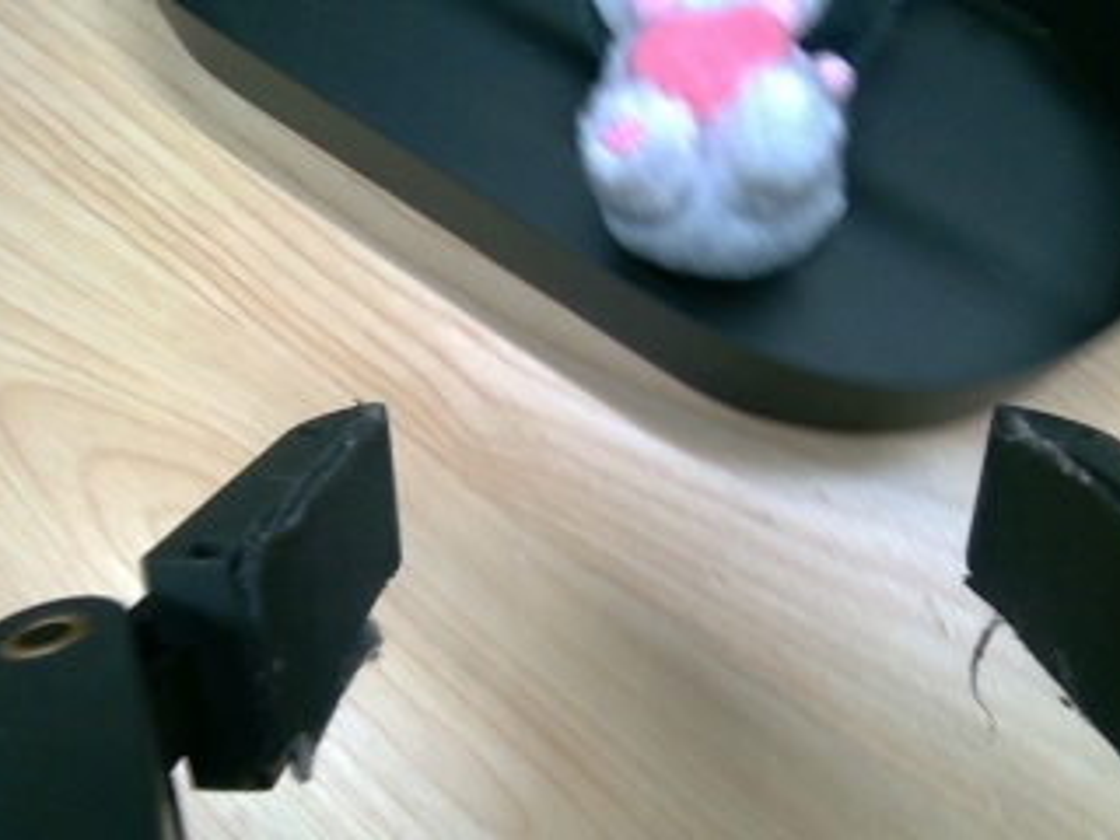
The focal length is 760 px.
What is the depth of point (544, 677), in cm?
15.3
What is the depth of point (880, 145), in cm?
19.9
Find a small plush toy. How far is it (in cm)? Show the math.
Pixel: (712, 131)
Edges: (579, 140), (845, 140)
Size in the image = 845 − 579 = 266 px
Real size ≈ 5.4 cm
Depth = focal length × real size ÷ size in the image = 760 × 5.4 ÷ 266 = 15.4 cm
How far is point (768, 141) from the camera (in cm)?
14.6
